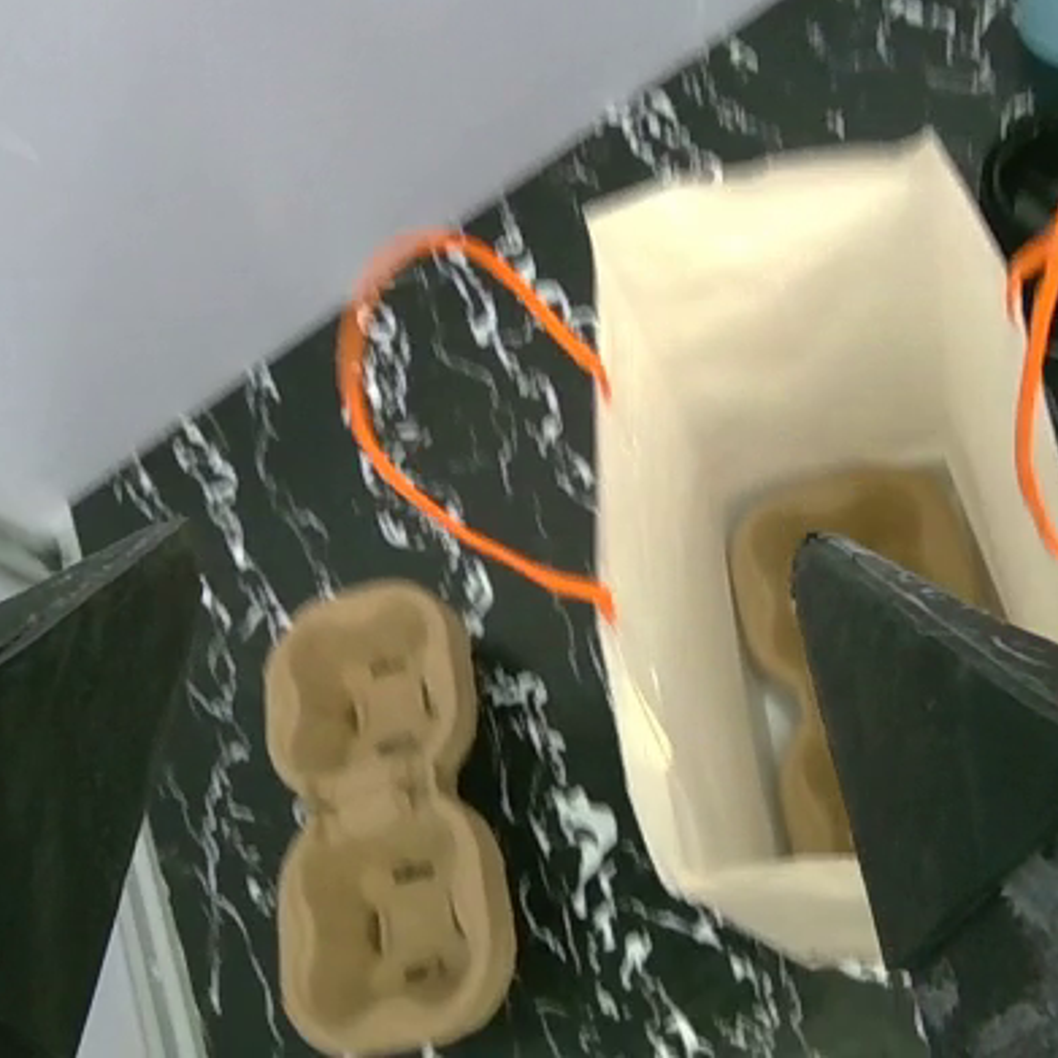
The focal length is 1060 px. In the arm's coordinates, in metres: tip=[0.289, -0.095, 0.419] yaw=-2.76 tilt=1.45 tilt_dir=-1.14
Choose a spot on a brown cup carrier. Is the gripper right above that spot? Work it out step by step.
Brown cup carrier: pixel (399, 929)
Going straight down, the gripper lands at: (853, 919)
Gap right in the picture ~ -0.212 m
Gap up in the picture ~ 0.001 m
Picture right, in the arm's axes = (cos(yaw), sin(yaw)) = (cos(-2.76), sin(-2.76)) = (-0.928, -0.372)
Picture up, in the arm's axes = (-sin(yaw), cos(yaw)) = (0.372, -0.928)
Move = gap right * picture right + gap up * picture up = -0.212 * (-0.928, -0.372) + 0.001 * (0.372, -0.928) = (0.197, 0.078) m
New position = tip + move = (0.289, -0.095) + (0.197, 0.078) = (0.486, -0.017) m
Length of the move = sqrt(0.197**2 + 0.078**2) = 0.212 m
Lined up (within 0.02 m)? 0.212 >= 0.02, so no
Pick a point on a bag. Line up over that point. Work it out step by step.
Bag: pixel (807, 312)
Going straight down, the gripper lands at: (853, 919)
Gap right in the picture ~ 0.038 m (measured parallel to the ground, though from here the point appears left of the landing spot)
Gap up in the picture ~ 0.180 m
Picture right, in the arm's axes = (cos(yaw), sin(yaw)) = (cos(-2.76), sin(-2.76)) = (-0.928, -0.372)
Picture up, in the arm's axes = (-sin(yaw), cos(yaw)) = (0.372, -0.928)
Move = gap right * picture right + gap up * picture up = 0.038 * (-0.928, -0.372) + 0.180 * (0.372, -0.928) = (0.032, -0.181) m
New position = tip + move = (0.289, -0.095) + (0.032, -0.181) = (0.321, -0.276) m
Length of the move = sqrt(0.032**2 + (-0.181)**2) = 0.184 m
Lined up before moving (within 0.02 m)? 0.184 >= 0.02, so no
